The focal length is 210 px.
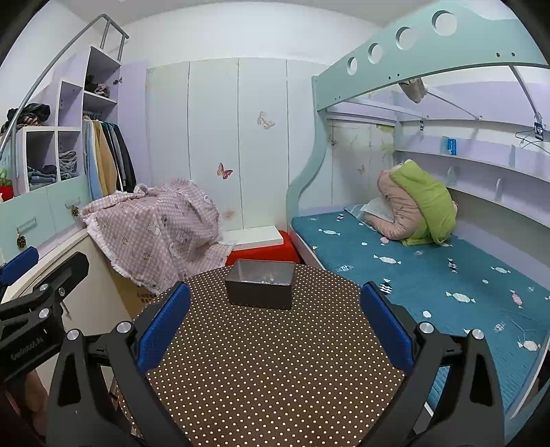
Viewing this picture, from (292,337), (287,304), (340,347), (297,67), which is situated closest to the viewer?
(340,347)

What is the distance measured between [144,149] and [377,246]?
181.8 cm

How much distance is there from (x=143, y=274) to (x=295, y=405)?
1.007m

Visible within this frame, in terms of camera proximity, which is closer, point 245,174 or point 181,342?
point 181,342

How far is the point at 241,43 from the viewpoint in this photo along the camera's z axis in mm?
1263

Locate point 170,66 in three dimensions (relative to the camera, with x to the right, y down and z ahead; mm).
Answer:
(-835, -1262, 1200)

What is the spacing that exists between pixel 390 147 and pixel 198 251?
1965 mm

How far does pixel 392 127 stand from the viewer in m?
1.738

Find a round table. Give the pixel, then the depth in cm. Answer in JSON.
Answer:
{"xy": [261, 361], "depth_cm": 30.3}

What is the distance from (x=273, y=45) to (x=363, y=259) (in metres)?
1.792

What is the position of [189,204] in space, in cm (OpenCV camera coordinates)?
(-53.9, -12.4, 126.2)

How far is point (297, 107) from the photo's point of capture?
153.9 centimetres

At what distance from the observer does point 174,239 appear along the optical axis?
103.3 centimetres

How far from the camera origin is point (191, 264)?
4.002 ft

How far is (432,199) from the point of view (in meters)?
1.108

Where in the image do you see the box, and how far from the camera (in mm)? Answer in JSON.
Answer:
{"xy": [260, 288], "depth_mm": 415}

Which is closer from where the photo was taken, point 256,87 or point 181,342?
point 181,342

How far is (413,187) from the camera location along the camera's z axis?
1203mm

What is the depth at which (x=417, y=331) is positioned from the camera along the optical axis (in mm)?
62
